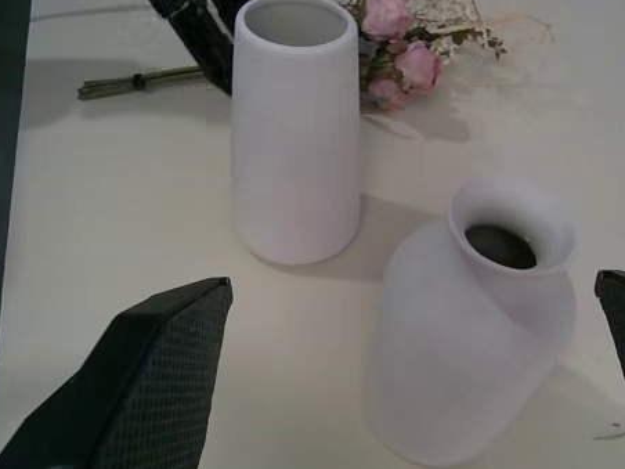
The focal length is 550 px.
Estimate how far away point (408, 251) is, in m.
0.211
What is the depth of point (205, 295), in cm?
8.9
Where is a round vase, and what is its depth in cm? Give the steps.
Position in the image: (476, 329)
Edge pixels: (382, 306), (568, 340)
Size in the image = sqrt((568 - 382)^2 + (340 - 306)^2) = 189 px
True size ≈ 6.9 cm
Depth = focal length * true size / size in the image = 550 * 6.9 / 189 = 20.1 cm
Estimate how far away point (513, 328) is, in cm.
18.1
